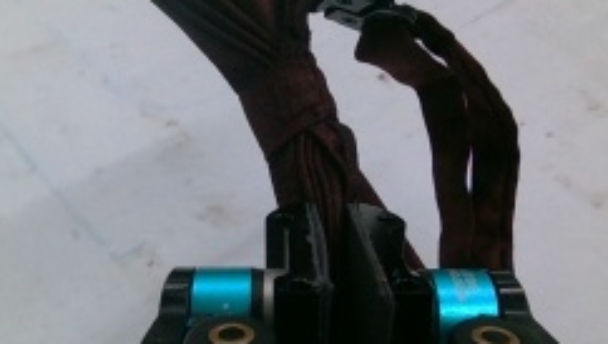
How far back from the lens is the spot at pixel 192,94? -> That's 266 millimeters.
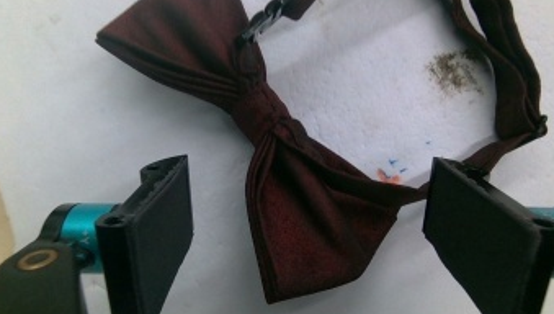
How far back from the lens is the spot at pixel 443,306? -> That's 126 millimeters.
